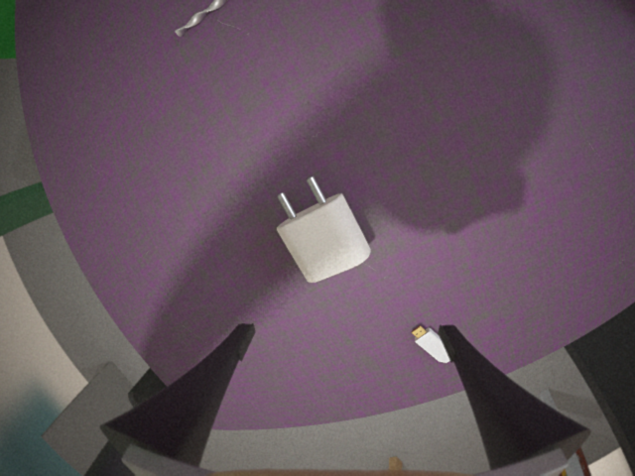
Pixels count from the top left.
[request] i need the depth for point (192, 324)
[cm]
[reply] 22.5 cm.
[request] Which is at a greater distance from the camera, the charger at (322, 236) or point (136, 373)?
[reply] Point (136, 373).
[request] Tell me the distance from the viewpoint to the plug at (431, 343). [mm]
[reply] 173 mm.
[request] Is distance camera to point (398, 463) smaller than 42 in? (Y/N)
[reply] N.
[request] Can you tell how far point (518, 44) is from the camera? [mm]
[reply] 101 mm.
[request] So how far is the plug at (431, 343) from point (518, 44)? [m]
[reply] 0.198 m.
